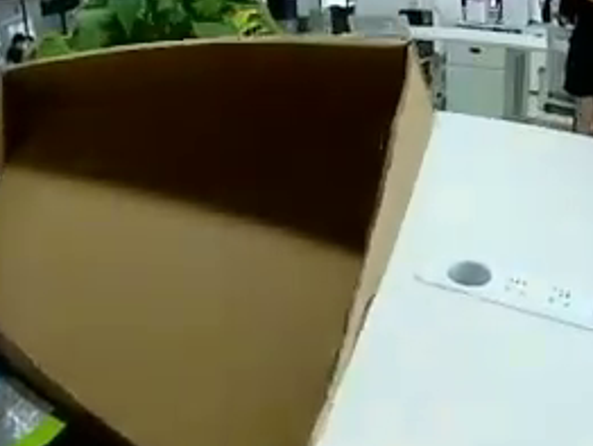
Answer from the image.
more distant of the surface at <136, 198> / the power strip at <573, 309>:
The power strip at <573, 309>
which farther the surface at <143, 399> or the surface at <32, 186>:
The surface at <32, 186>
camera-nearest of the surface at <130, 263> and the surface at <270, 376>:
The surface at <270, 376>
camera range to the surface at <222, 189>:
19.8cm
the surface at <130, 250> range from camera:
21.0cm
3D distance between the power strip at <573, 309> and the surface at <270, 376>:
31.1cm
